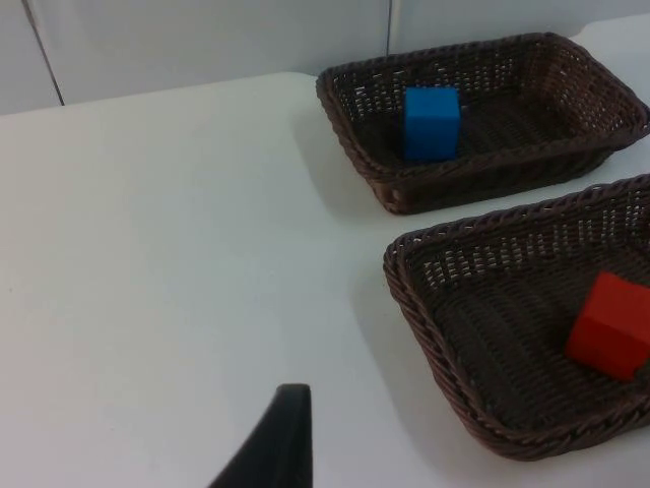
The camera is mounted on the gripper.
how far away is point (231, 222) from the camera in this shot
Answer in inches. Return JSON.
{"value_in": 23.0}
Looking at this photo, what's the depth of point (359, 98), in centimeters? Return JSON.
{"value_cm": 65.5}
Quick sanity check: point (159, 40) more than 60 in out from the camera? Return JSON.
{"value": false}
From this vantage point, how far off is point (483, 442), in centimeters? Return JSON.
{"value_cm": 37.2}
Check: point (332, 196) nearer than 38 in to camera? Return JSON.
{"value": true}
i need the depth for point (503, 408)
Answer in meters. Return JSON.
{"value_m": 0.440}
